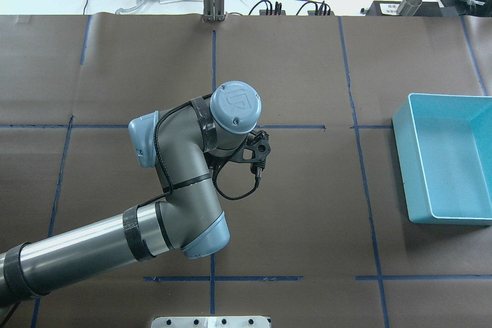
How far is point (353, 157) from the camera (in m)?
0.86
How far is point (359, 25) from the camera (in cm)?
103.1
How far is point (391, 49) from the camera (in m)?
0.99
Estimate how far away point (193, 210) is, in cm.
45.0
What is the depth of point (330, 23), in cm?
103.2
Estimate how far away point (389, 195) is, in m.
0.83
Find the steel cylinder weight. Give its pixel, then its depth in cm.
(406, 8), 107.6 cm
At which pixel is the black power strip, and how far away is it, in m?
(262, 8), 1.184 m
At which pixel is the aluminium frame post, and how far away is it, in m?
(213, 10), 0.992 m
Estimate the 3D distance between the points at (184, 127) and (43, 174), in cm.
57.8
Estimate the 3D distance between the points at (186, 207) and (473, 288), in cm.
75.3
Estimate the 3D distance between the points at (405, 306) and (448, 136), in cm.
47.7
